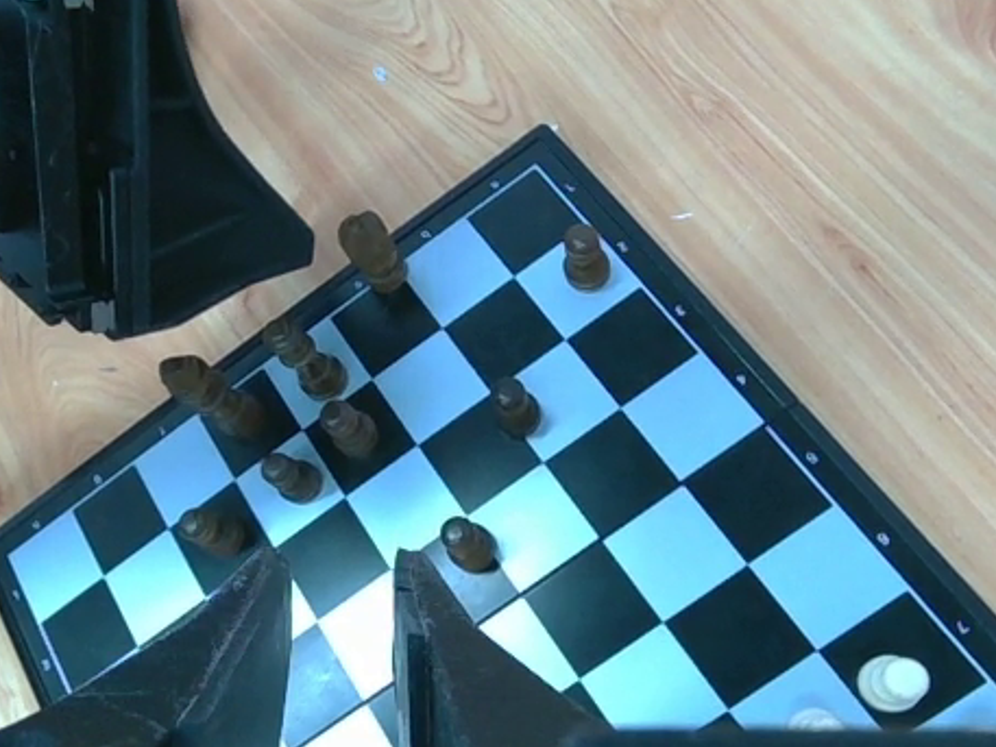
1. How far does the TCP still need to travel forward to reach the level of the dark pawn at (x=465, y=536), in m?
0.092 m
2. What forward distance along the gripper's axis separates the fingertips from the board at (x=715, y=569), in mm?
80 mm
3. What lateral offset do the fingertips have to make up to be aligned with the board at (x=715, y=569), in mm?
111 mm to the right
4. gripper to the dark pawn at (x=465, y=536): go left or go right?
right
